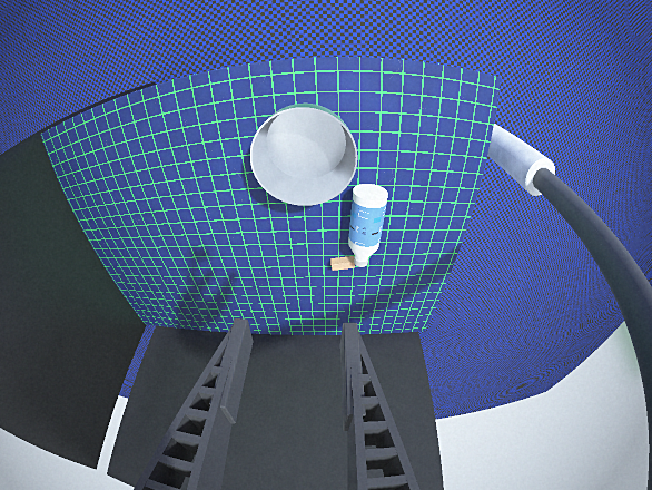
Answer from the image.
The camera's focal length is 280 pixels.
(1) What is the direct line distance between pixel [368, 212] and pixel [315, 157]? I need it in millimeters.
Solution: 132 millimeters
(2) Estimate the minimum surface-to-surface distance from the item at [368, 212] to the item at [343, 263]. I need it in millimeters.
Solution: 10 millimeters
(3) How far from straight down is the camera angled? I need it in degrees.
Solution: 40°
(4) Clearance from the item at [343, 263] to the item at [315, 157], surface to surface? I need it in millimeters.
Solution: 191 millimeters
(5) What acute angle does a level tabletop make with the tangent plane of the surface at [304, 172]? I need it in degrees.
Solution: 0°
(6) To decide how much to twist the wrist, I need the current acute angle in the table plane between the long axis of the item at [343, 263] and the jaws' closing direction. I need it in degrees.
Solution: 10°
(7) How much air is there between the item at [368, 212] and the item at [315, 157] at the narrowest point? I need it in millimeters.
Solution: 35 millimeters
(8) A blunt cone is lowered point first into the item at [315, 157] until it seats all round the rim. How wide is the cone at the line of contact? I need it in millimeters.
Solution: 153 millimeters
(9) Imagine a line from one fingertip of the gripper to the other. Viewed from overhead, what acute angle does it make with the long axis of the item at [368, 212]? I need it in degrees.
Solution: 90°
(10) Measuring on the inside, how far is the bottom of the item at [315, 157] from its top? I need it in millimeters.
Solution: 75 millimeters
